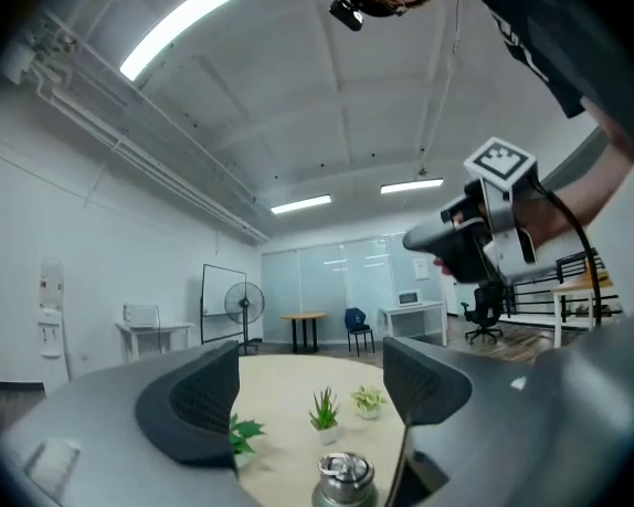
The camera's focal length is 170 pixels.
What distance is the spot at pixel (365, 306) from the camera at?
=> Roughly 3.43 m.
Camera distance of the spot at pixel (197, 135)?
=> Roughly 2.08 m.
More than 7.5 m between the camera and the spot at pixel (285, 176)?
=> Nope.
Seen from the camera, which is farther off, the spot at pixel (342, 120) or the spot at pixel (169, 346)?
=> The spot at pixel (342, 120).
Which is nearest the camera out of the spot at pixel (351, 144) and the spot at pixel (294, 178)?
=> The spot at pixel (351, 144).
For the log: distance between the spot at pixel (197, 135) and the spot at pixel (285, 176)?
=> Roughly 1.91 m.
